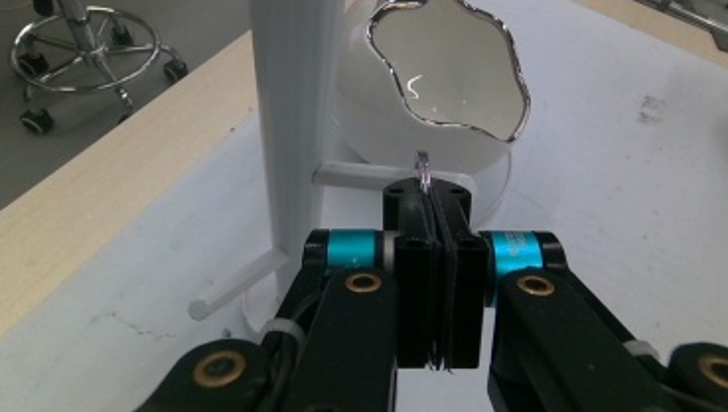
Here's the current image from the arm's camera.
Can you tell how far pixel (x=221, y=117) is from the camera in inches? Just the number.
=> 13.2
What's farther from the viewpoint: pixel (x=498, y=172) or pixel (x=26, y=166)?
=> pixel (x=26, y=166)
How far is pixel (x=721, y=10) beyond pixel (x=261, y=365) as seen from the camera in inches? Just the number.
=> 75.3
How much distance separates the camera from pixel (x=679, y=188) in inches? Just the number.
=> 13.8
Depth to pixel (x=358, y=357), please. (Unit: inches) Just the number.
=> 2.2
